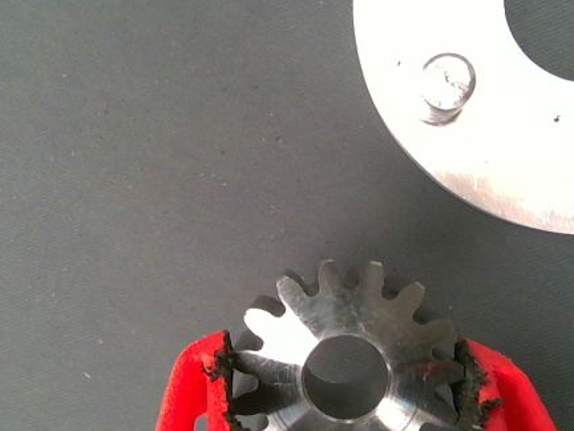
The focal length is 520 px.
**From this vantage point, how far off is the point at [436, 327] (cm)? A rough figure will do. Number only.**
9

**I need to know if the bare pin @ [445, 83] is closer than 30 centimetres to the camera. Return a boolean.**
True

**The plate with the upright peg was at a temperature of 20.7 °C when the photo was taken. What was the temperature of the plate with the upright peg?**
20.7 °C

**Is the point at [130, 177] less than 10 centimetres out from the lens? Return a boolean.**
False

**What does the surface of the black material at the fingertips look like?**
Ragged and crumbling

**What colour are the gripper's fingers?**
Red, with black tips

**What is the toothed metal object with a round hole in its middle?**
A gear

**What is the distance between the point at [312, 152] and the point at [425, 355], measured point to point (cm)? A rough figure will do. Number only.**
9

